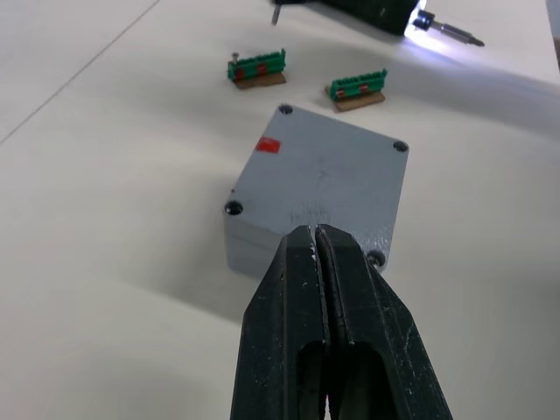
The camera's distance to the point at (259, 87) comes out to 0.29 meters.
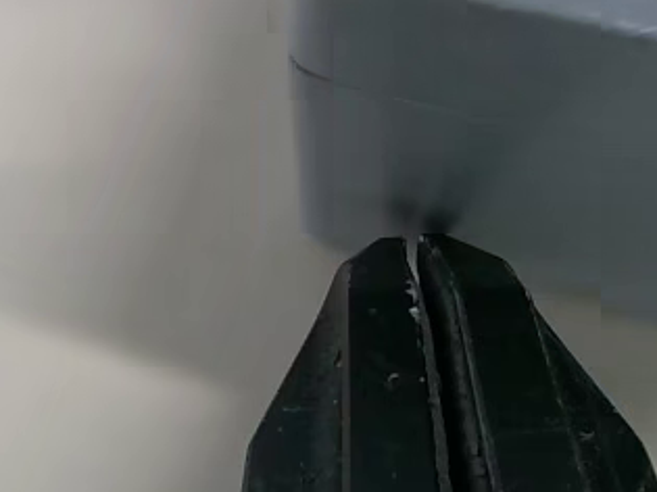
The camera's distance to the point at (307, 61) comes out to 0.07 meters.
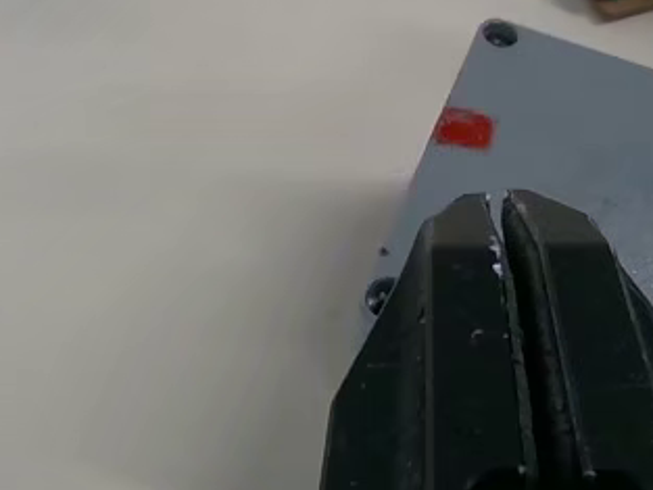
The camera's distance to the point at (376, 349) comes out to 0.07 meters.
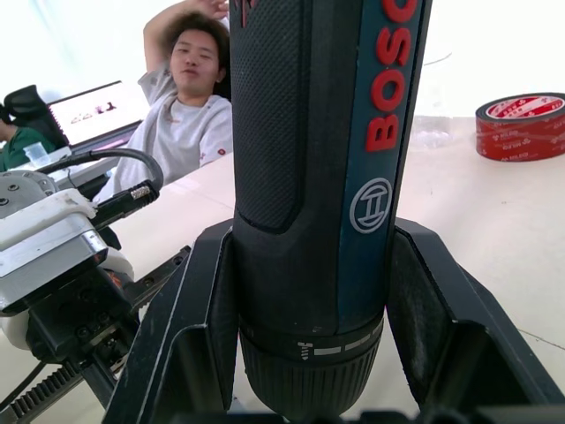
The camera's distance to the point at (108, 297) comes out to 0.16 meters.
